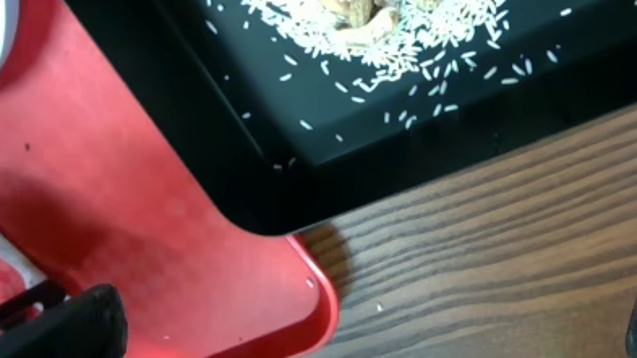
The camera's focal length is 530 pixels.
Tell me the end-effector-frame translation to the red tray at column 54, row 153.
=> 7.2 in left, 2.7 in down, 7.4 in forward
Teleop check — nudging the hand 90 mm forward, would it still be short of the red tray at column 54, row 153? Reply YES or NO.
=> YES
